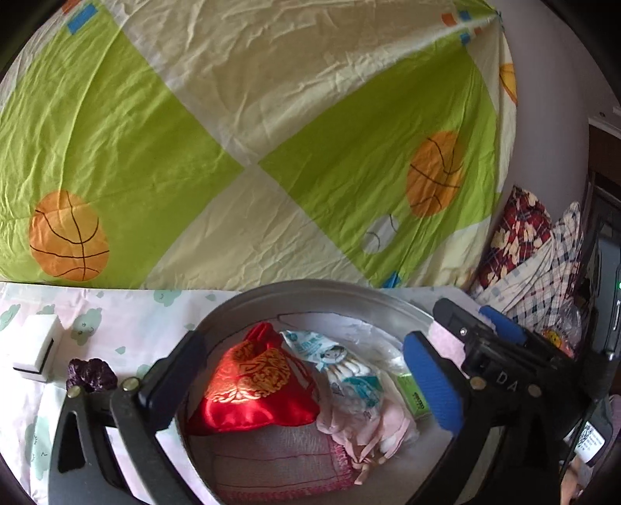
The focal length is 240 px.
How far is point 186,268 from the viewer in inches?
11.71

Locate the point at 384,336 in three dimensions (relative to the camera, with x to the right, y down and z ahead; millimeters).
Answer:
(101, 88, 275)

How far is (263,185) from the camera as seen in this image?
26.7 cm

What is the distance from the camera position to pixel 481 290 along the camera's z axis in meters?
0.527

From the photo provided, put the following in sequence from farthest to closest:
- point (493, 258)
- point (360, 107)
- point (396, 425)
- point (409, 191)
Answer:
1. point (493, 258)
2. point (409, 191)
3. point (360, 107)
4. point (396, 425)

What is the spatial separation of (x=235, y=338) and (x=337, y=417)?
12.9 cm

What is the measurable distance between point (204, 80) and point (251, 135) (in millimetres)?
81

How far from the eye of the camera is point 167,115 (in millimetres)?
170

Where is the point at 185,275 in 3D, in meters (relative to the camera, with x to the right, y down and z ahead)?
(-0.165, 0.013, 0.303)

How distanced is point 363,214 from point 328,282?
0.419 ft

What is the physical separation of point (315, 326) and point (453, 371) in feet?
0.696

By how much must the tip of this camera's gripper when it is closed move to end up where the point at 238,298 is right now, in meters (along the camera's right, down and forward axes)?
(-0.060, -0.004, 0.083)

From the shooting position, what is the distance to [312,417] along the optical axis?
0.111 meters

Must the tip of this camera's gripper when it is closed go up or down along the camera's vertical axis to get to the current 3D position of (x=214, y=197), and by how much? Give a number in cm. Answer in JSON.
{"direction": "up", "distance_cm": 11.3}

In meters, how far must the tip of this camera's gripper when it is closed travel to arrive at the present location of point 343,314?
0.166

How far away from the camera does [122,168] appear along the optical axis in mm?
178

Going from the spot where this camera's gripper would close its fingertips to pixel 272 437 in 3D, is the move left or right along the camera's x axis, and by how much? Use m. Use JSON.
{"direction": "left", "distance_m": 0.021}

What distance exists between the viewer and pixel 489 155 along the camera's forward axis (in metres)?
0.319

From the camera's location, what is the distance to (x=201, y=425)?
0.110 m

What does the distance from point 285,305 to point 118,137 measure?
0.263 meters

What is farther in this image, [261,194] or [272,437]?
[261,194]

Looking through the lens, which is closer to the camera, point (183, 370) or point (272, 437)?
point (183, 370)

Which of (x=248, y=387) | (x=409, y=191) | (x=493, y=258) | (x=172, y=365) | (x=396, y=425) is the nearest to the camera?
(x=172, y=365)

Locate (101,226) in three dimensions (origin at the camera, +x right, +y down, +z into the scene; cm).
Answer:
(-23.9, -4.7, 20.3)

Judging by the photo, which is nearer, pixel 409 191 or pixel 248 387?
pixel 248 387

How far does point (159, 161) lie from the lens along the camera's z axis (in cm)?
19.5
